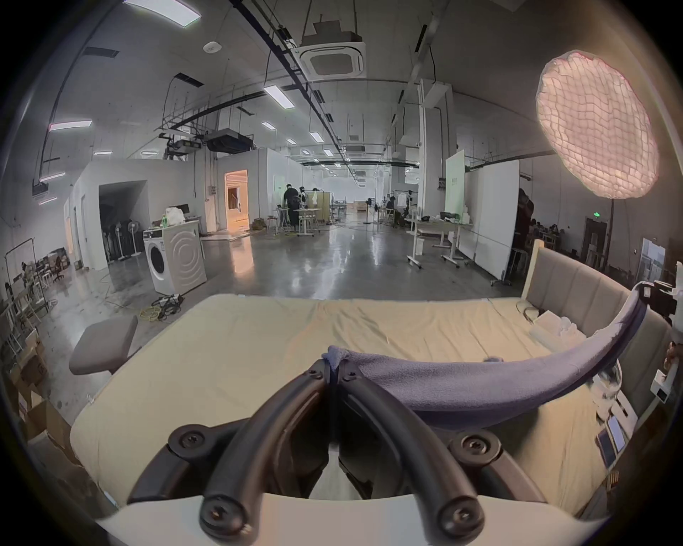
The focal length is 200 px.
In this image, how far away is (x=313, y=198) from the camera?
6.432 meters

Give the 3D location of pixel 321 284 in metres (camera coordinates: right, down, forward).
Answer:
(-0.251, 0.131, 2.470)

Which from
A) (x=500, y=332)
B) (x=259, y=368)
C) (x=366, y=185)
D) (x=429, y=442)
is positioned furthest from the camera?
(x=366, y=185)

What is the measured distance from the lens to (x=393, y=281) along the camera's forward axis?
2.575 meters

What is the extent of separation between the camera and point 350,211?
22.188ft

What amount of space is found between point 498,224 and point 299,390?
11.460ft

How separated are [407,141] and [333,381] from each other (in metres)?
7.946

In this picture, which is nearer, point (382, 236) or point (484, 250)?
point (484, 250)

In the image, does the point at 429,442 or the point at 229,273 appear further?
the point at 229,273

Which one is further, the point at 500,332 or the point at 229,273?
the point at 229,273

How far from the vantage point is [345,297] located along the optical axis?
2137 mm

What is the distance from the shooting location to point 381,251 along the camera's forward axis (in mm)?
3991

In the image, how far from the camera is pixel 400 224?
269.10 inches

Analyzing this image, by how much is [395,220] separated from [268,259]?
4.742 meters

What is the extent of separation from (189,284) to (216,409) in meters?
2.307

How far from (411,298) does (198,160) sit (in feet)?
25.920

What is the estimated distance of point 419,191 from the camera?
5.712 meters

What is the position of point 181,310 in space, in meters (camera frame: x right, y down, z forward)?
(-1.667, 0.381, 1.653)

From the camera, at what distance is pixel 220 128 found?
4.894 meters

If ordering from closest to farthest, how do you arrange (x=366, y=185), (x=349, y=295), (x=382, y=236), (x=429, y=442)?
(x=429, y=442) < (x=349, y=295) < (x=382, y=236) < (x=366, y=185)

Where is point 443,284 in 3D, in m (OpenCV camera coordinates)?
(1.334, 0.140, 2.442)

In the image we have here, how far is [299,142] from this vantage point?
660.3 centimetres

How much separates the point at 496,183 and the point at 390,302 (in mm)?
3012
